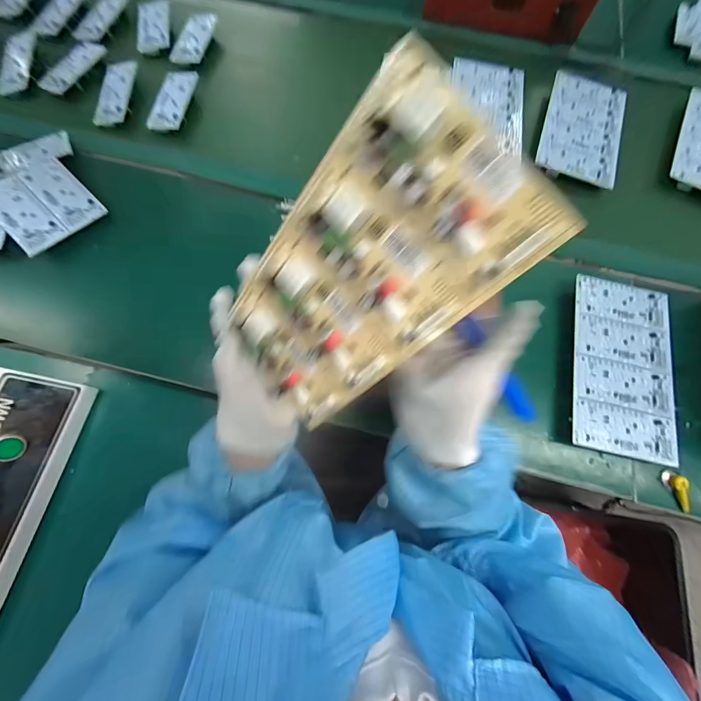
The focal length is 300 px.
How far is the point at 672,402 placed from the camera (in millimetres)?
365

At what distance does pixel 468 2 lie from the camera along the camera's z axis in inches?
21.17

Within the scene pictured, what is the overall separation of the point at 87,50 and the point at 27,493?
2.258 ft

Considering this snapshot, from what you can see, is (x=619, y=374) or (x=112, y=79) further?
(x=112, y=79)

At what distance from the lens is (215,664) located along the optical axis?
0.15m

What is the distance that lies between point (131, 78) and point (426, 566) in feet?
2.59

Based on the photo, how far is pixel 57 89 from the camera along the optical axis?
485 mm

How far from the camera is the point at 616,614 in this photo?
204 mm

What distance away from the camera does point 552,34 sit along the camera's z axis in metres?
0.55

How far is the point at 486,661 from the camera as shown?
0.17 meters

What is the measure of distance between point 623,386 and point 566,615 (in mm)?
290

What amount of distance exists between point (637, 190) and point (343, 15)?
2.160 ft

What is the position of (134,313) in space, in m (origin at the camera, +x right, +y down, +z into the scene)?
(-0.417, -0.072, 0.584)

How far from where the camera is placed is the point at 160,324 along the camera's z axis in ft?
2.04

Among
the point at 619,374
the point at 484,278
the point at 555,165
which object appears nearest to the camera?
the point at 484,278

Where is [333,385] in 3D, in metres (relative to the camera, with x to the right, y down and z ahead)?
(-0.013, 0.027, 0.233)

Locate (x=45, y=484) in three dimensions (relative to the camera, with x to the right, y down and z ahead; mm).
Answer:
(-376, 165, 372)

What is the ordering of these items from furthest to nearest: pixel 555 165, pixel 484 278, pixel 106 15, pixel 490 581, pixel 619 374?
pixel 106 15
pixel 555 165
pixel 619 374
pixel 490 581
pixel 484 278

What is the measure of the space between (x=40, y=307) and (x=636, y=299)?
2.896ft

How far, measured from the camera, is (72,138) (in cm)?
45.6

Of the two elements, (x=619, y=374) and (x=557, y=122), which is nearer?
(x=619, y=374)

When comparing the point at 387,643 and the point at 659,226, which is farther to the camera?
the point at 659,226

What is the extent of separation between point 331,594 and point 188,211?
2.138 feet
